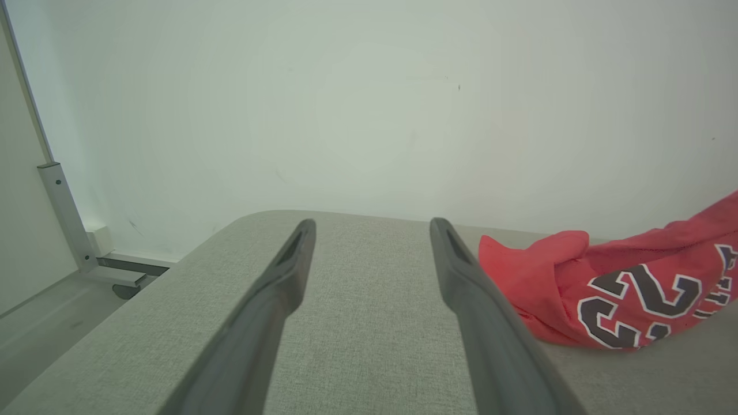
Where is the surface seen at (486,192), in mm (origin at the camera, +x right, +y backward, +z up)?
(279, -658, 65)

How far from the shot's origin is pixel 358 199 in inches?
27.62

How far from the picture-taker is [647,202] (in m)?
0.624

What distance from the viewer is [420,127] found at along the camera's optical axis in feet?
2.043

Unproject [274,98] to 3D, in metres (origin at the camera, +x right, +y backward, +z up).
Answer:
(-0.215, -0.637, 0.278)

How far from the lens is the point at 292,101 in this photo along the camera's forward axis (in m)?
0.635

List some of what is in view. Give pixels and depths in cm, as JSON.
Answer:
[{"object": "metal post", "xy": [64, 215], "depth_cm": 69.7}]

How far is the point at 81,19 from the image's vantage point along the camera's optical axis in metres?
0.618

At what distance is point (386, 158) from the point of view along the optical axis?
656 mm

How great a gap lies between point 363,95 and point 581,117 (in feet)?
1.533

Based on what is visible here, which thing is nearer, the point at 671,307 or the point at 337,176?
the point at 671,307

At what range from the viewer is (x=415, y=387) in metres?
0.231

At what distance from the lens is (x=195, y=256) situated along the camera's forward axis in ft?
1.340

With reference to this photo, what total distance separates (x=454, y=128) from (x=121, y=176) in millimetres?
892

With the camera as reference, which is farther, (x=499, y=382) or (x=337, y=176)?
(x=337, y=176)

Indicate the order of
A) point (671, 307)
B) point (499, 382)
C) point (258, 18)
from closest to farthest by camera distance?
point (499, 382) < point (671, 307) < point (258, 18)

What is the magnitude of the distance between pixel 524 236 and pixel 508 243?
67mm

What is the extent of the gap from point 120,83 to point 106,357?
724 millimetres
